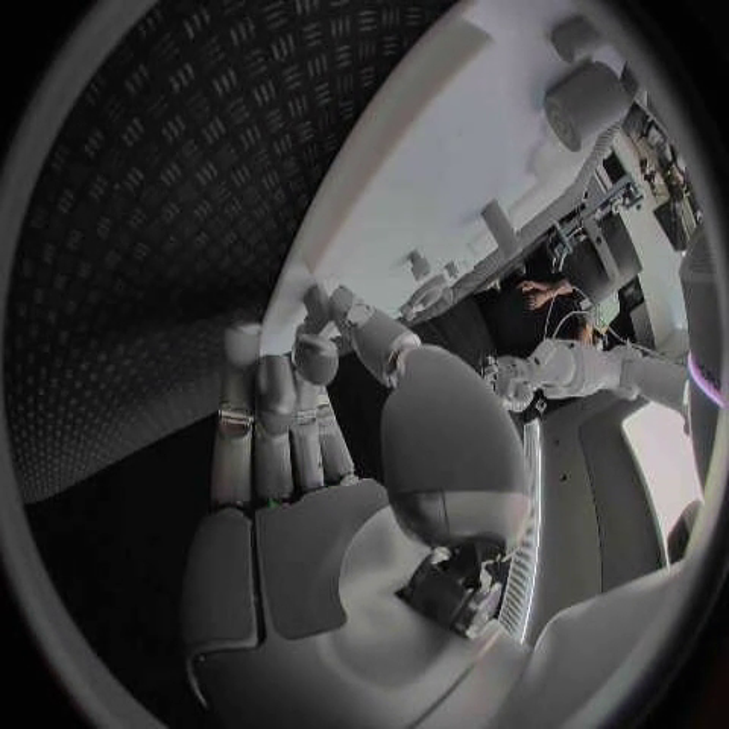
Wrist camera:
Pixel (x=293, y=266) lies at roughly 9.7 cm from the camera.
Pixel (x=271, y=266) lies at roughly 9.6 cm from the camera.
Pixel (x=419, y=295) lies at roughly 27.1 cm from the camera.
Pixel (x=486, y=198) lies at roughly 10.6 cm from the camera.
Pixel (x=480, y=196) lies at roughly 10.2 cm from the camera.
Pixel (x=356, y=184) lies at roughly 6.3 cm from the camera.
Measured point to point, pixel (x=486, y=198) and pixel (x=271, y=266) are 14.2 cm apart.
The direct distance between pixel (x=419, y=295) and pixel (x=480, y=196) works out to 16.9 cm.
